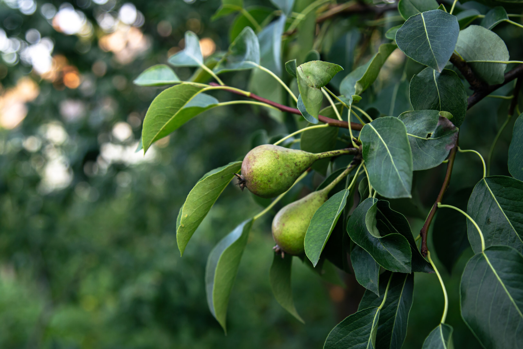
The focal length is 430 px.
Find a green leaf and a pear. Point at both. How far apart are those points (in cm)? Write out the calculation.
Green leaf: pixel (225, 269), depth ≈ 33.8 cm
Pear: pixel (277, 168), depth ≈ 27.0 cm
Gap across the image ≈ 8.7 cm
Depth gap = 33.8 − 27.0 = 6.8 cm
Straight-line distance = √(gap across the image² + depth gap²) = √(8.7² + 6.8²) = 11.0 cm
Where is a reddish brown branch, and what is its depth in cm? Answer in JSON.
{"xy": [297, 111], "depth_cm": 32.4}
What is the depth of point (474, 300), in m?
0.236
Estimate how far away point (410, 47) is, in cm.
26.5
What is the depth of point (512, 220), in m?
0.258
